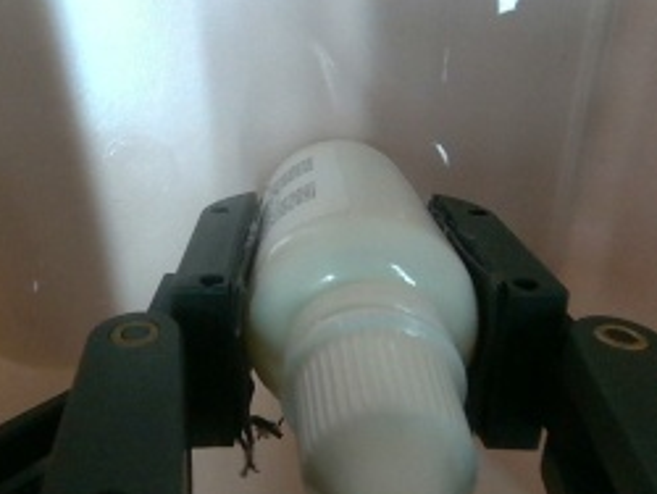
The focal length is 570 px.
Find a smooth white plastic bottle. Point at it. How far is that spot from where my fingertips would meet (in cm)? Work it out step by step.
Where the fingertips would meet: at (330, 250), depth ≈ 11.2 cm
Smooth white plastic bottle: at (361, 316), depth ≈ 6.9 cm
Forward = object depth − fingertip depth = 6.9 − 11.2 = -4.3 cm
Right of the fingertips ≈ 0.0 cm
Down from the fingertips ≈ 0.5 cm
Distance = √(forward² + right² + down²) = √((-4.3)² + 0.0² + 0.5²) = 4.3 cm
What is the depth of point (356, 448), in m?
0.058
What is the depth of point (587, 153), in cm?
12.6
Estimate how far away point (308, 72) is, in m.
0.113
